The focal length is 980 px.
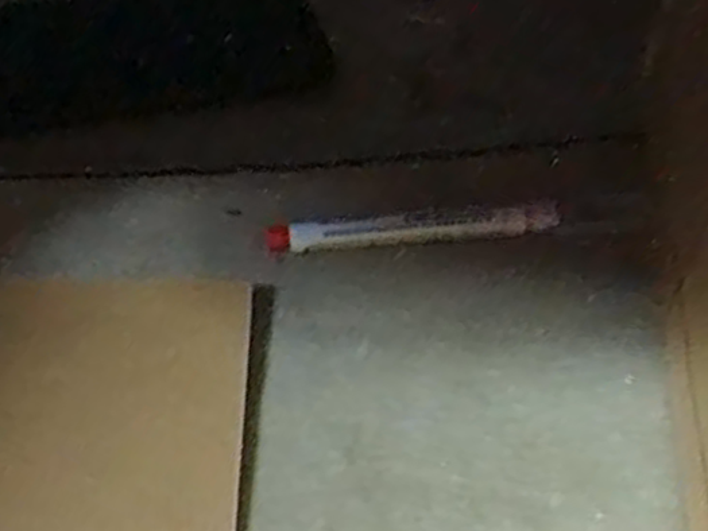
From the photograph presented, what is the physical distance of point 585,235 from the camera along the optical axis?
35.9cm

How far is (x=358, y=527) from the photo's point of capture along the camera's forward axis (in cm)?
27.9

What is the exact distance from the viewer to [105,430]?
0.945ft

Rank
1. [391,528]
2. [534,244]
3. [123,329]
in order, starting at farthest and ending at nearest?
[534,244]
[123,329]
[391,528]

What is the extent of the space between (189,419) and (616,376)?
138 millimetres

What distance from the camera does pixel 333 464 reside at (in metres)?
0.292

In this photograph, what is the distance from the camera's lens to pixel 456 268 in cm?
35.5

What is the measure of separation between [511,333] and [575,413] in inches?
1.44

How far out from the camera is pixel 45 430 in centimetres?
28.8

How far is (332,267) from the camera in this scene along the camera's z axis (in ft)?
1.148

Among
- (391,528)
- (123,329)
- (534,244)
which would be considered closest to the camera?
(391,528)

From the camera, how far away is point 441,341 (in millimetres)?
331

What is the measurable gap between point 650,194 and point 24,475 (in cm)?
23.3

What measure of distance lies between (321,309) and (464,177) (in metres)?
0.086

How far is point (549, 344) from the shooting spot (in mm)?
332

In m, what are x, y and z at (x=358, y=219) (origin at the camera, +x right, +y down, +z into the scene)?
(0.001, -0.017, 0.357)

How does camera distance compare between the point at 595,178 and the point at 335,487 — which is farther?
the point at 595,178

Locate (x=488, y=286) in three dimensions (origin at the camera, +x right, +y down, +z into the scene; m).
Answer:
(0.048, 0.007, 0.349)

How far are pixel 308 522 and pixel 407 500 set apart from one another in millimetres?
30

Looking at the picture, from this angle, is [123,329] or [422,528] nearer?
[422,528]

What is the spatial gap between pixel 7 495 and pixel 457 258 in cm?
17.2

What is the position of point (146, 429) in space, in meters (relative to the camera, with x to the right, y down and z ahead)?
(-0.061, 0.048, 0.289)

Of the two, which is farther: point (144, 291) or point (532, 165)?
point (532, 165)
